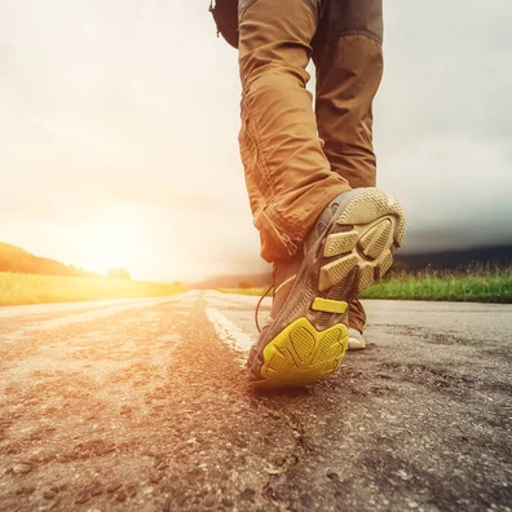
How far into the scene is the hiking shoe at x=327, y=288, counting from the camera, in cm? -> 49.6 cm
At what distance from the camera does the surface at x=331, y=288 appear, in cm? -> 50.0 cm
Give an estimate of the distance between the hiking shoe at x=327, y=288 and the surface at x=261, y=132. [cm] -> 24.8 cm
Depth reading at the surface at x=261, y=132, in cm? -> 59.6 cm
